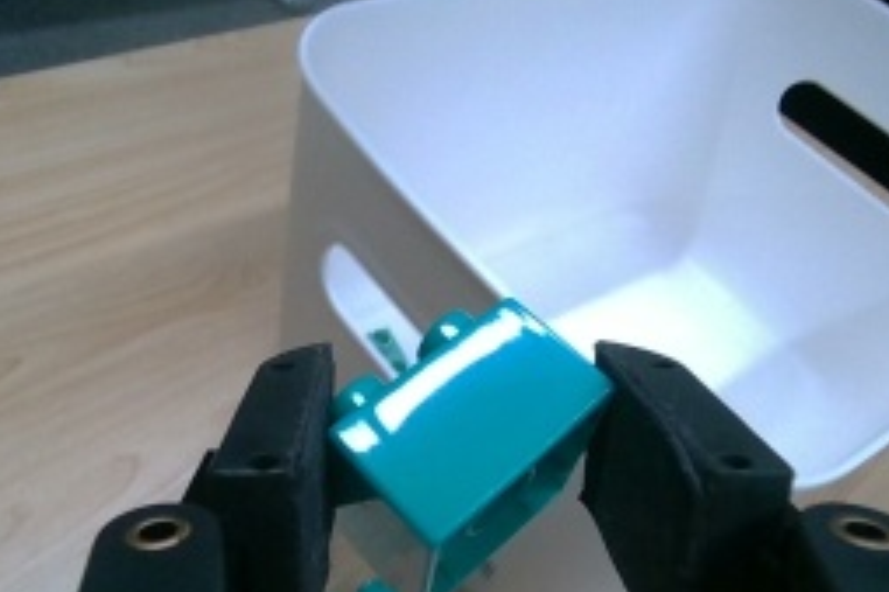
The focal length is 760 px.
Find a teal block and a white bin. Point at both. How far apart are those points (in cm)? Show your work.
Teal block: pixel (456, 439), depth: about 8.9 cm
White bin: pixel (554, 159), depth: about 35.4 cm
Offset across the image: about 12.6 cm
Depth offset = 35.4 - 8.9 = 26.5 cm
Total distance = sqrt(offset across the image^2 + depth offset^2) = sqrt(12.6^2 + 26.5^2) = 29.3 cm
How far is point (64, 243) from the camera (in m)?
0.337
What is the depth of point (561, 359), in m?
0.095
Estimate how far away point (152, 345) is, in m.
0.314
